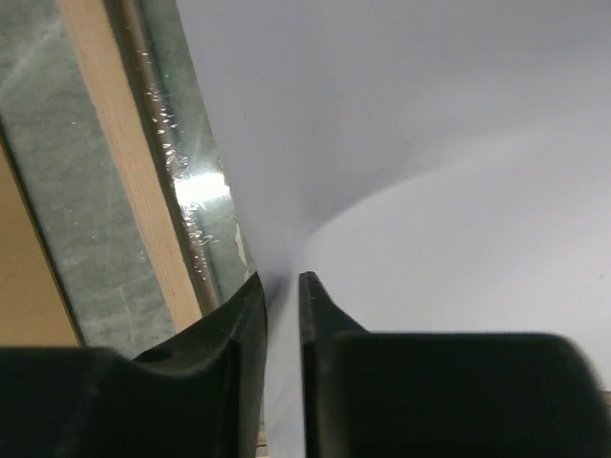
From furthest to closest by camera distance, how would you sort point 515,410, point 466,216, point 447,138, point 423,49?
point 466,216, point 447,138, point 423,49, point 515,410

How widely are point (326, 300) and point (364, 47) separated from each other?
0.10 m

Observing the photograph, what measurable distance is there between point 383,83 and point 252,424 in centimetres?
12.9

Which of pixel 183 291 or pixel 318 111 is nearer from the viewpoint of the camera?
pixel 318 111

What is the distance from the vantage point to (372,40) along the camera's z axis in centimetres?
15.3

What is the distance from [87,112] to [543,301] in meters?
0.24

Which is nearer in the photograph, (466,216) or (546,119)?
(546,119)

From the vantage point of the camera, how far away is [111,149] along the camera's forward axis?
0.17 meters

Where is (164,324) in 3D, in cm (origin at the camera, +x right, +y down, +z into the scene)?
(-7.7, 5.3, 22.6)

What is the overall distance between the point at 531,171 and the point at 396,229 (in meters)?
0.07

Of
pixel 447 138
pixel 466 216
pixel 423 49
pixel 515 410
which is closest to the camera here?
pixel 515 410

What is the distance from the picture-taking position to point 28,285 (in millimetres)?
203

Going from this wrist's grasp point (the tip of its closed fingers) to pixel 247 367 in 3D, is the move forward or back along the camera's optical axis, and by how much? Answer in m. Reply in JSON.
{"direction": "back", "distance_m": 0.063}

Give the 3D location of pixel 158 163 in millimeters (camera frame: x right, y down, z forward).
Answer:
(-61, -27, 170)

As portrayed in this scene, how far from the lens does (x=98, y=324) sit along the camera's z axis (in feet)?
0.73

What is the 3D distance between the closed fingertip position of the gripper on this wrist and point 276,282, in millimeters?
57

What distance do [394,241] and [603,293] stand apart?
0.414 feet

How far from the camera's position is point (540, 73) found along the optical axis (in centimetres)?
16.2

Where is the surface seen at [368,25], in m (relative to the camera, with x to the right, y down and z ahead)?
(0.023, -0.075, 0.151)

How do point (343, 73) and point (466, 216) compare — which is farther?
point (466, 216)

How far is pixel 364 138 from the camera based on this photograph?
0.17 meters

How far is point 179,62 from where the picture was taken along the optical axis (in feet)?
0.51

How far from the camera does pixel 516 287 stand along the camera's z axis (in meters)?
0.22

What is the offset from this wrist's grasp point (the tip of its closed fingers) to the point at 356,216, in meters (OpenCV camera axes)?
(0.031, -0.024, 0.041)

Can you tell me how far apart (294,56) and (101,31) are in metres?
0.07

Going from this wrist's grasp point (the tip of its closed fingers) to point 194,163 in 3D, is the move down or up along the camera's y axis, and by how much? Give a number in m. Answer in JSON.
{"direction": "up", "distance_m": 0.046}

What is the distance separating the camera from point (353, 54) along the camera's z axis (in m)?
0.15
